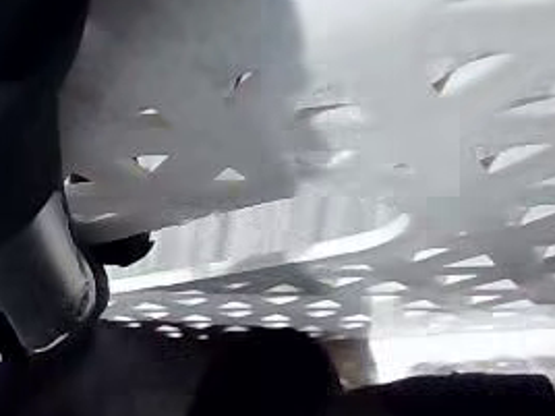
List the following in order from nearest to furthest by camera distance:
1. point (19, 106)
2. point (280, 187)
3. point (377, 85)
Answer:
point (19, 106) → point (377, 85) → point (280, 187)

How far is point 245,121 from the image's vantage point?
0.255 feet

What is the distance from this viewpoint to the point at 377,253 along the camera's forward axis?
0.120 meters

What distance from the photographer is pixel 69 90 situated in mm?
69

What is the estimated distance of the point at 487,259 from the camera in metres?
0.127

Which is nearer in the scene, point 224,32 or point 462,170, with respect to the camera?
point 224,32

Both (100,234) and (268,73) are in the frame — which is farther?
(100,234)

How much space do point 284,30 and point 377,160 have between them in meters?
0.030

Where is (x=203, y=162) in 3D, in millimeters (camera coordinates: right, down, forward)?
(-10, -6, 86)

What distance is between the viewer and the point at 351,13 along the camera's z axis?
6.3 centimetres

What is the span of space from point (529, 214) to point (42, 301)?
0.074 m

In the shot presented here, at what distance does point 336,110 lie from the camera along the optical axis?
78mm

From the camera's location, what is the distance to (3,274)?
74 millimetres

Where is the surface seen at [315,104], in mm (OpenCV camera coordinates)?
(4, -12, 76)

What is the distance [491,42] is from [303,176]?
3.0cm

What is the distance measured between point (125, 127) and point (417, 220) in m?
0.052

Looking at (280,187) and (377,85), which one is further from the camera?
(280,187)

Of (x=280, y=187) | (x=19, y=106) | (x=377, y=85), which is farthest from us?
(x=280, y=187)

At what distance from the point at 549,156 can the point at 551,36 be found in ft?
0.081

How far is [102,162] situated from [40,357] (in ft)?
0.229

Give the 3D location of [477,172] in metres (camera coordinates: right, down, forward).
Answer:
(0.026, -0.005, 0.094)

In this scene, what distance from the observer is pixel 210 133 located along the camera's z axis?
80mm

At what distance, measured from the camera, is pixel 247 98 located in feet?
0.242
